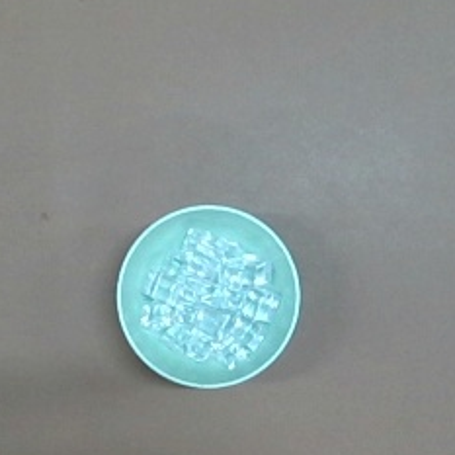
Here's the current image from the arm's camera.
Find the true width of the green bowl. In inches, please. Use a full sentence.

The green bowl measures 5.3 in across.

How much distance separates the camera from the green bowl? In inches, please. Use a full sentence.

The camera is separated from the green bowl by 22.6 in.

